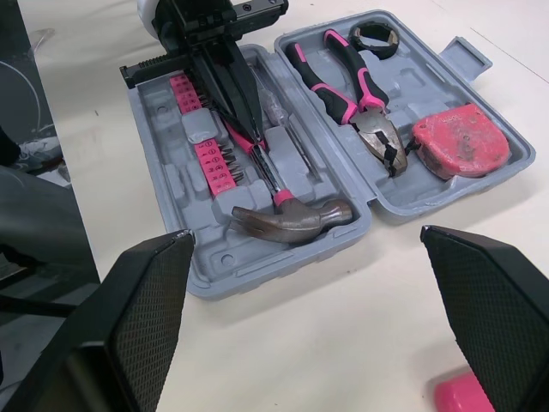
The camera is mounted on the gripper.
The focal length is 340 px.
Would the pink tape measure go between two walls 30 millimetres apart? no
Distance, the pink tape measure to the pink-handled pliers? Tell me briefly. About 87 millimetres apart.
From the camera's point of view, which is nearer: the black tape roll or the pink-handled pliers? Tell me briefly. the pink-handled pliers
